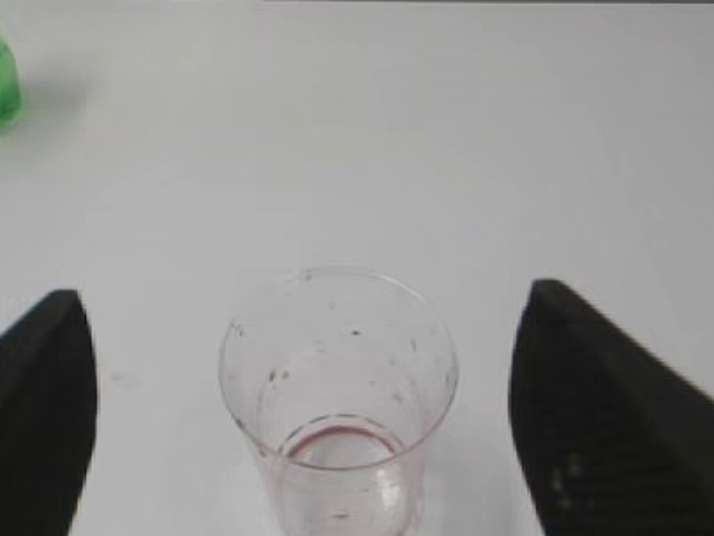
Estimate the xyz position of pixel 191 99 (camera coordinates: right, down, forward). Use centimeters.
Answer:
(-9.5, -9.6, 48.5)

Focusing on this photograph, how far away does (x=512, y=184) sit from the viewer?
1.447 ft

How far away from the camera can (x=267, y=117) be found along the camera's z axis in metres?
0.47

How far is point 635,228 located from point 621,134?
67mm

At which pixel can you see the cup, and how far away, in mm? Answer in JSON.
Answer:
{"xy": [337, 409], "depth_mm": 361}

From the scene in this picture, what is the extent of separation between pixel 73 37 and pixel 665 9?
36.8 centimetres

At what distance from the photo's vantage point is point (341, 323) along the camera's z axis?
311mm

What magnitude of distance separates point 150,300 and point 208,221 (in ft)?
0.17

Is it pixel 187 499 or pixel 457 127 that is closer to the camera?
pixel 187 499

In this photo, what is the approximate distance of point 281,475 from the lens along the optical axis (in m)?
0.27

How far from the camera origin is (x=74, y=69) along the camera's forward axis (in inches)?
19.75

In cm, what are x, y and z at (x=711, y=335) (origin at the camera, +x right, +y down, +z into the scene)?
(15.1, 2.8, 38.4)

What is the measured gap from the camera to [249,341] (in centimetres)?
28.7

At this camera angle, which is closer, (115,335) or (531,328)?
(531,328)

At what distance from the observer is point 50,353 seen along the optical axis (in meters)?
0.10

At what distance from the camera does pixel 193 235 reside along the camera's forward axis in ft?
1.38

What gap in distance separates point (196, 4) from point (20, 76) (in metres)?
0.12

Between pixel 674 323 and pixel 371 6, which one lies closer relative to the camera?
pixel 674 323
